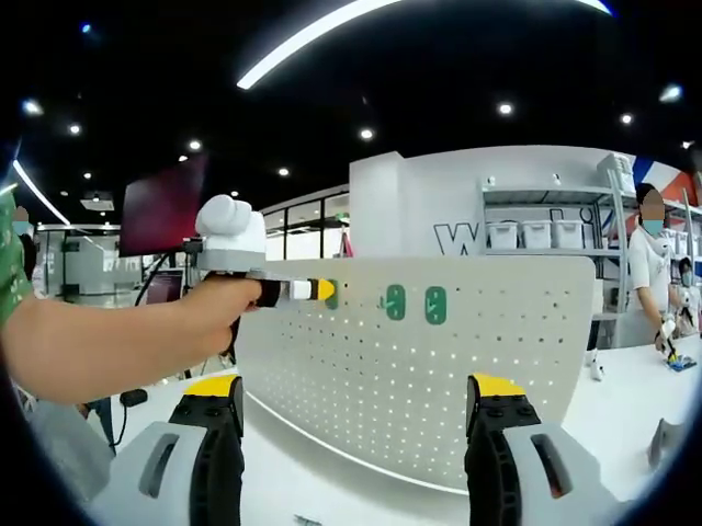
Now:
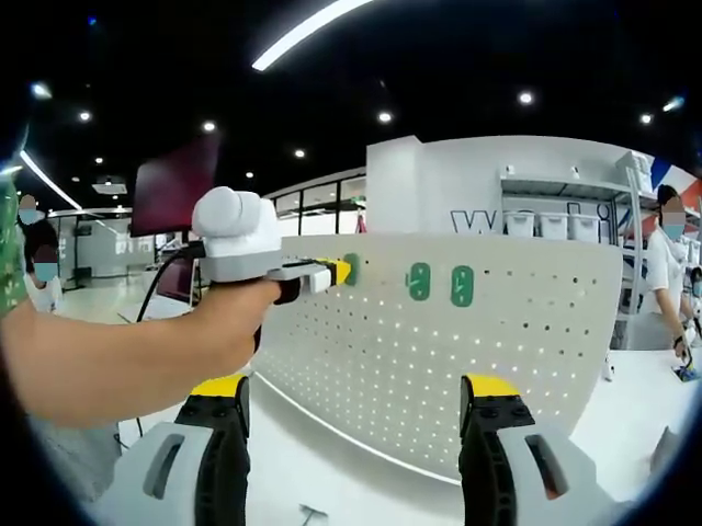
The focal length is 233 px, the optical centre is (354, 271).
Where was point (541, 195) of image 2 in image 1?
[523, 204]
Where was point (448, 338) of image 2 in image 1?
[425, 354]
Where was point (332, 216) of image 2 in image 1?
[317, 234]
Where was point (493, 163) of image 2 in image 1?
[474, 176]
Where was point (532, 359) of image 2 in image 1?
[508, 370]
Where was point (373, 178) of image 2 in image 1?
[356, 195]
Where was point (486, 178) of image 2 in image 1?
[468, 190]
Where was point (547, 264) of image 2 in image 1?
[518, 280]
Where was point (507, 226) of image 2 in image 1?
[490, 237]
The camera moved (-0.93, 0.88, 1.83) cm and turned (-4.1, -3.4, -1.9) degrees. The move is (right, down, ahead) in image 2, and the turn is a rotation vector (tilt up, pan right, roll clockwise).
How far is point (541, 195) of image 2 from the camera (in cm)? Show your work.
Same point in image 1: (523, 204)
Lens distortion: too large to triangulate
Depth ≈ 175.1 cm
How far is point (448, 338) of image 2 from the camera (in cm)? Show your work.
Same point in image 1: (425, 354)
Lens distortion: too large to triangulate
Depth ≈ 24.4 cm
